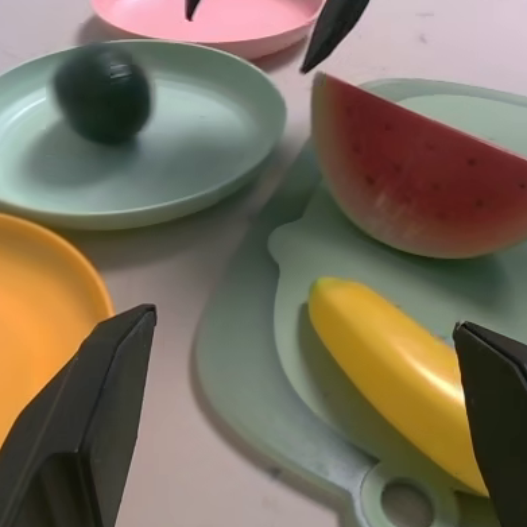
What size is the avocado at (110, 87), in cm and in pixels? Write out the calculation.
Actual size ≈ 5.3 cm
Edges: (71, 127), (136, 62)
Size in the image = √((136 − 71)² + (127 − 62)²) = 92 px
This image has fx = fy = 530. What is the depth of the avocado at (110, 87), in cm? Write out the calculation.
Depth = focal length × actual size / size in the image = 530 × 5.3 / 92 = 30.5 cm
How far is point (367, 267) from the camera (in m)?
0.268
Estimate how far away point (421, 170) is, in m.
0.249
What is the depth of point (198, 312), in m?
0.250
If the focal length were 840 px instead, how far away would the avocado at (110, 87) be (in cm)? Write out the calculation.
Depth = focal length × actual size / size in the image = 840 × 5.3 / 92 = 48.4 cm
